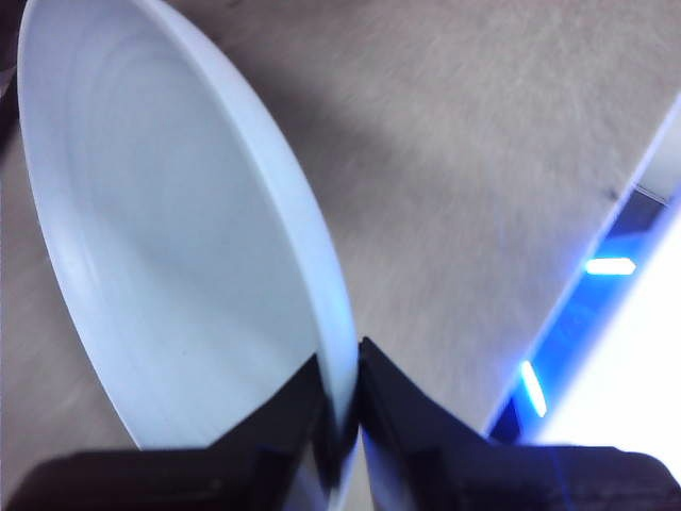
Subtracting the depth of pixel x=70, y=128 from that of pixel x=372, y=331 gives 9.6 centimeters.
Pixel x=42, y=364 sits 33.6 centimeters from the camera.
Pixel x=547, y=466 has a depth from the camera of 5.4 centimeters.
